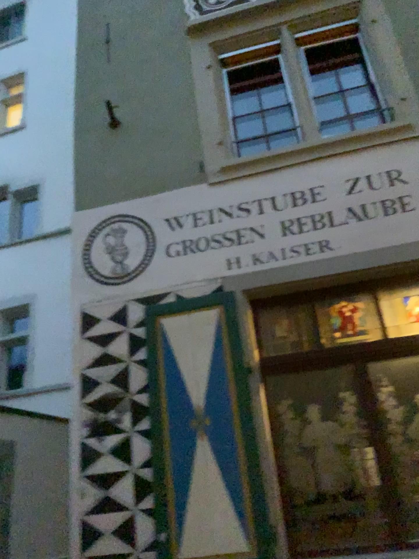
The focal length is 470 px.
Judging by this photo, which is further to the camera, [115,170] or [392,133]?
[115,170]

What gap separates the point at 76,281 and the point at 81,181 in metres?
1.10

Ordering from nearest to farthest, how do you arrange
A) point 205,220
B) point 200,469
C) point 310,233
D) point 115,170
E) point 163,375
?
point 200,469 < point 163,375 < point 310,233 < point 205,220 < point 115,170

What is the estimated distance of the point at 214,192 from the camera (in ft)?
13.7

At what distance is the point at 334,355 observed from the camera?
3.59 metres

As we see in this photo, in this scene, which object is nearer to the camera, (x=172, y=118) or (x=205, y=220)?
(x=205, y=220)

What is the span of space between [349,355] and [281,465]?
0.95 m

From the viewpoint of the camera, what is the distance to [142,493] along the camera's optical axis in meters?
3.36

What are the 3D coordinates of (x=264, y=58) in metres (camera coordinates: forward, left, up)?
(4.73, -0.56, 2.16)

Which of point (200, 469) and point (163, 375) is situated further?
point (163, 375)

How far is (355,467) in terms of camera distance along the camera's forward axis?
328 cm

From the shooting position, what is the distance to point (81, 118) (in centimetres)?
494

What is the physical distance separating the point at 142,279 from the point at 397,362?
6.99ft

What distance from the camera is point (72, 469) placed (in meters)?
3.60

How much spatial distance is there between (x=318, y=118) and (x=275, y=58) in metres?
0.89

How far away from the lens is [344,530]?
315cm

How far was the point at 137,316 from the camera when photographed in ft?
12.7

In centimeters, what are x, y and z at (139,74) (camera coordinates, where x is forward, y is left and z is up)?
(490, 72, 208)

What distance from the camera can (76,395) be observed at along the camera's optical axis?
3.75 meters

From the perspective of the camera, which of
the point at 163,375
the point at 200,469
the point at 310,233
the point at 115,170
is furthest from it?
the point at 115,170

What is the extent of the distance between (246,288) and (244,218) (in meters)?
0.64

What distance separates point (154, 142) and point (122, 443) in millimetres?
2771

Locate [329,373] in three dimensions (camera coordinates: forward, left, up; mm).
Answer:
(3559, -919, -757)
